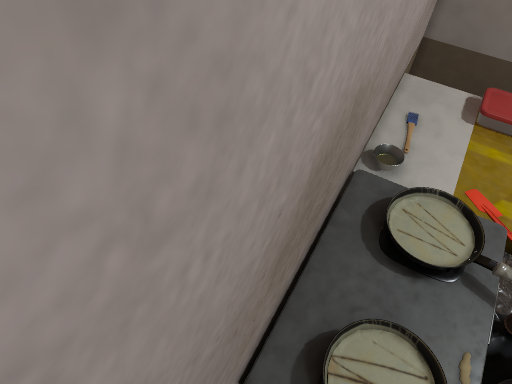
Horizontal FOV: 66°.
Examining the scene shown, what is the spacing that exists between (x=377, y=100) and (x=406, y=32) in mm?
191

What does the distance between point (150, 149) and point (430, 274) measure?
0.956 metres

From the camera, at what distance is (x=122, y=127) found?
0.171m

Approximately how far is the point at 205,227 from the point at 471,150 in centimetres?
128.0

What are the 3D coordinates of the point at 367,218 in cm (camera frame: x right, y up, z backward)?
(30.7, -7.3, -109.2)

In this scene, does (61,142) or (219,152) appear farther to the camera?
(219,152)

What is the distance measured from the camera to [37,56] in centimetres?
12.2

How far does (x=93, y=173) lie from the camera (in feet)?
0.546

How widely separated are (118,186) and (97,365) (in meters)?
0.124

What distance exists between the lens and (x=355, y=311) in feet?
3.041

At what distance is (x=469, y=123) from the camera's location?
1.409 metres

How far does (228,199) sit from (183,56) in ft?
0.516

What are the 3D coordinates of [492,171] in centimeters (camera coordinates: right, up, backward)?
(75.7, 6.6, -126.9)

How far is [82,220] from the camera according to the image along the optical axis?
17.2 centimetres

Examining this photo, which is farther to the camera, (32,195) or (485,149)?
(485,149)

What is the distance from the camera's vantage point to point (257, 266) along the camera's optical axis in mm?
546

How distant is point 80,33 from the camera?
132 mm

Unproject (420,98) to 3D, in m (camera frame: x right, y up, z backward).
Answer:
(0.618, 0.351, -1.489)

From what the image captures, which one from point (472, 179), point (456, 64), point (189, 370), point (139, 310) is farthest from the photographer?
point (456, 64)

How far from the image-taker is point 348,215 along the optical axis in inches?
43.17

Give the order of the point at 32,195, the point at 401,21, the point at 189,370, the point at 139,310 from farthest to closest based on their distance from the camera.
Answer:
the point at 401,21
the point at 189,370
the point at 139,310
the point at 32,195

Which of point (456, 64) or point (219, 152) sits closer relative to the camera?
point (219, 152)

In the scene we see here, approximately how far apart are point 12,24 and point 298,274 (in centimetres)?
102.6
